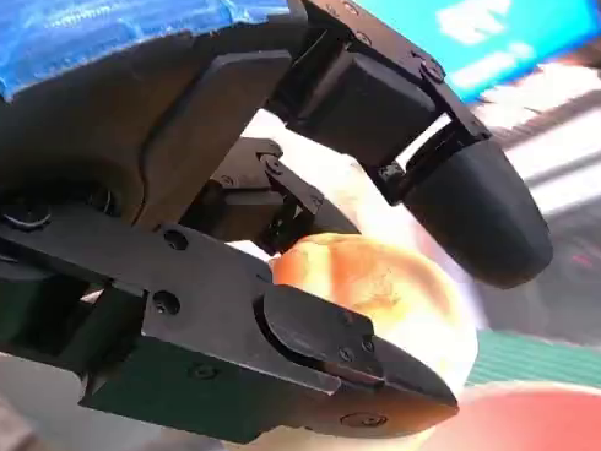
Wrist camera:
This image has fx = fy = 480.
I want to know how far the spot at <505, 295> is from the camera. Use millimetres. Answer in JSON. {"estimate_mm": 1187}
How far apart are the spot at <409, 25> and the spot at <514, 5> in real space, point to point? Use millimetres. Answer in JSON. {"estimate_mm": 235}
Which is the more distant of the spot at <584, 446> and the spot at <514, 5>? Answer in JSON. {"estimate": "spot at <514, 5>"}
The spot at <489, 411>: more than 620 millimetres from the lens or not? Answer in JSON. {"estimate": false}
Given the spot at <548, 436> and the spot at <409, 25>, return the one farther from the camera. Answer in JSON. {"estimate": "spot at <409, 25>"}
How far off is the spot at <534, 441> from the spot at <489, 411>? Use millimetres. Answer in JSON. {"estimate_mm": 30}
I want to know how far the spot at <534, 441> is from the camera. Use millimetres. Answer in JSON. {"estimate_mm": 284}
Between the spot at <505, 295> and the spot at <548, 436>, what's the distance? Use millimetres. Answer in JSON. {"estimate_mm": 976}
